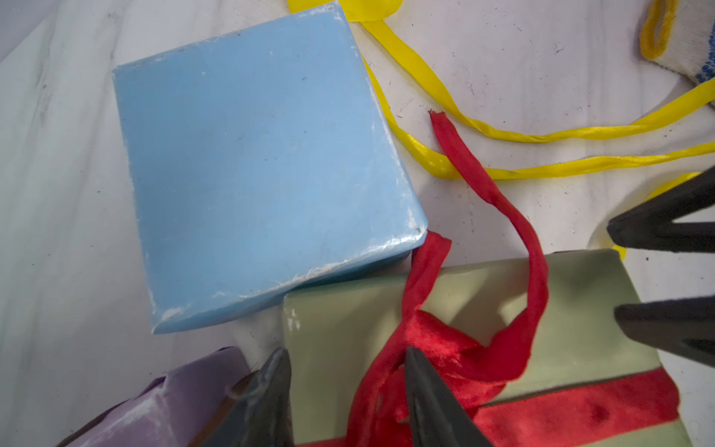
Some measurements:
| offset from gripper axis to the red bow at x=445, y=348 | right: 37 mm / up: 1 mm |
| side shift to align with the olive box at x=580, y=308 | right: 108 mm |
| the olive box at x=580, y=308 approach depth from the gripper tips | 25 mm |
